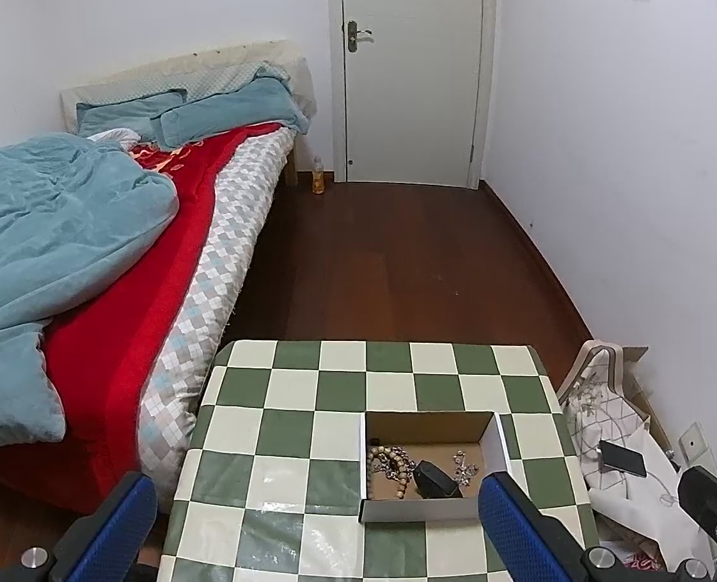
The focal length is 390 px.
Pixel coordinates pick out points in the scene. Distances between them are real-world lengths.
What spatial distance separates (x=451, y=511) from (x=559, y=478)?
19.2 cm

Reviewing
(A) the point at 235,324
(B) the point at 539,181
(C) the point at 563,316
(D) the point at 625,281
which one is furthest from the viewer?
(B) the point at 539,181

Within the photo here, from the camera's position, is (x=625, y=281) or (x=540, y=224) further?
(x=540, y=224)

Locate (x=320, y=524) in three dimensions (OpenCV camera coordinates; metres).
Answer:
(-0.041, 0.273, 0.403)

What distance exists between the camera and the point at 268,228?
1.917m

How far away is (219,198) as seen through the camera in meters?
1.069

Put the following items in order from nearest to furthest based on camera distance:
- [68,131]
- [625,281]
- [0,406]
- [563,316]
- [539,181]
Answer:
[0,406], [625,281], [563,316], [539,181], [68,131]

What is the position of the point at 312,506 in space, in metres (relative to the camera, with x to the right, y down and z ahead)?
(-0.052, 0.259, 0.422)

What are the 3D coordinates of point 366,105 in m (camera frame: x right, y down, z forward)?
(0.073, -1.104, 2.140)

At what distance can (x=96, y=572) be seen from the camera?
0.056 metres

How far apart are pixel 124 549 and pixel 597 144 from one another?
1.574 meters

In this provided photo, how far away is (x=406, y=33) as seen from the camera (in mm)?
1872

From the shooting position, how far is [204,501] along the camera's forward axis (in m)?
0.412

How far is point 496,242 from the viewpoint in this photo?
1.929m

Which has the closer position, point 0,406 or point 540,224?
point 0,406

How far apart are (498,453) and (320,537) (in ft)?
0.790

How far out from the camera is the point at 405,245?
1826 mm

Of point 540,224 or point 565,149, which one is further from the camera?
point 540,224

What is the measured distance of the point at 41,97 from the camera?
168.7cm

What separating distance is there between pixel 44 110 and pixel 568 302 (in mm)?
3106

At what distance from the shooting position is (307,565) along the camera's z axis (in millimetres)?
359

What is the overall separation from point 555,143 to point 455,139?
0.882 meters

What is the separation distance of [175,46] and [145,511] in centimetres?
249.6
